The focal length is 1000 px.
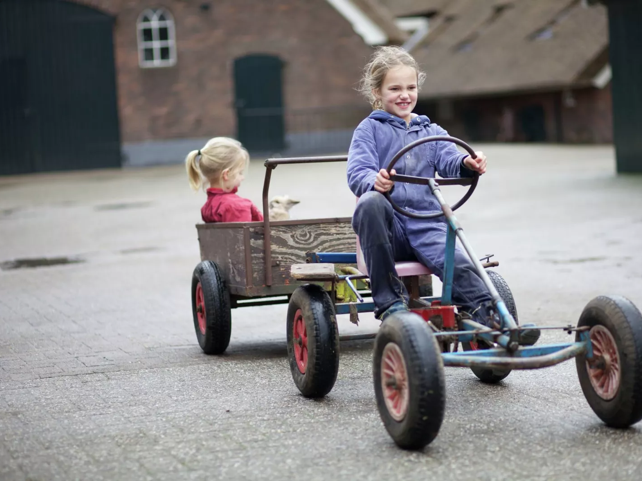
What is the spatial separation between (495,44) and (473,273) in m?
31.7

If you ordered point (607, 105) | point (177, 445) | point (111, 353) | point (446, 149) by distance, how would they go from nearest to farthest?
point (177, 445) < point (446, 149) < point (111, 353) < point (607, 105)

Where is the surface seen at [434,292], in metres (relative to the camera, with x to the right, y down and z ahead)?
(0.94, 0.43, 8.28)

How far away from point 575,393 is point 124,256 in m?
7.71

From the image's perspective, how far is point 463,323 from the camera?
4468mm

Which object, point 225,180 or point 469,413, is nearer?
point 469,413

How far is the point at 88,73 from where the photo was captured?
29.6 m

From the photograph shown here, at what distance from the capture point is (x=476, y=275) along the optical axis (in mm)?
4565

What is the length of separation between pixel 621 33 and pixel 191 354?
44.7 feet

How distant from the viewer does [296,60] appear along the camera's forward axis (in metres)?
32.0

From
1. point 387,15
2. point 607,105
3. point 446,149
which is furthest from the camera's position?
point 387,15

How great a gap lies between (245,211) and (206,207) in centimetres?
28

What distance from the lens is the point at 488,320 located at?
4408 millimetres

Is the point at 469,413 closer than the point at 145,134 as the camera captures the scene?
Yes

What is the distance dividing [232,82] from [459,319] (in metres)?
27.9

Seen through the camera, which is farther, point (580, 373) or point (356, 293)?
point (356, 293)

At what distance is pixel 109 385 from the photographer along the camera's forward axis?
5.34 metres

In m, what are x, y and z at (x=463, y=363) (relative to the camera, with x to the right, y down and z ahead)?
(0.56, 0.48, 3.91)

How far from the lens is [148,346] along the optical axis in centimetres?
653

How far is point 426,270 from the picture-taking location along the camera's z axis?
182 inches

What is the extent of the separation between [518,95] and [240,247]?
28.8m

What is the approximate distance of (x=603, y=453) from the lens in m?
3.76

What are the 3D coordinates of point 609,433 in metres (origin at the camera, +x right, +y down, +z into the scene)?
(1.17, 0.78, 4.02)
